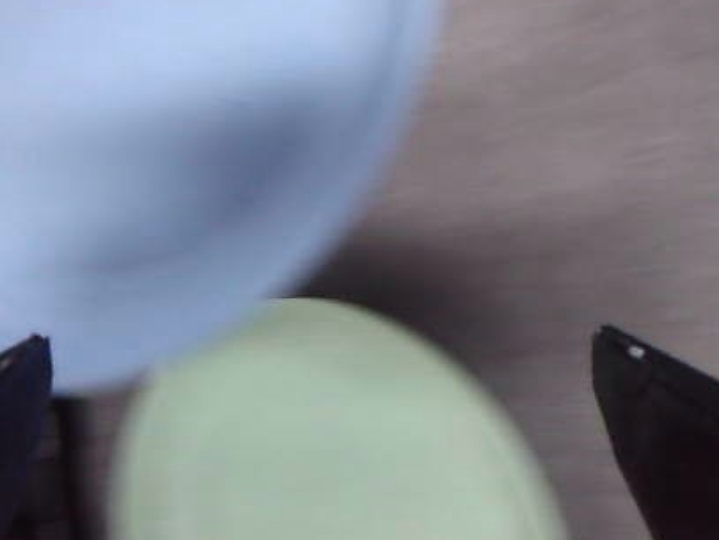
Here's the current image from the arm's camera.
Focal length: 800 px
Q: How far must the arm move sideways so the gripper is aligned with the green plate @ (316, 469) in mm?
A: I need to move sideways to line up with the green plate, and the move is 3 millimetres to the left.
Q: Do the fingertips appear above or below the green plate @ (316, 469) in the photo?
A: In the photo, the fingertips are above the green plate @ (316, 469).
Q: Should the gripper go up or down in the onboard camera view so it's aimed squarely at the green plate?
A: As shown by the wrist cam, the gripper reaches the green plate in aim by moving down.
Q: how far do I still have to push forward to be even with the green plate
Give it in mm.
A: The fingertips would come level with the green plate after a forward move of 170 millimetres.
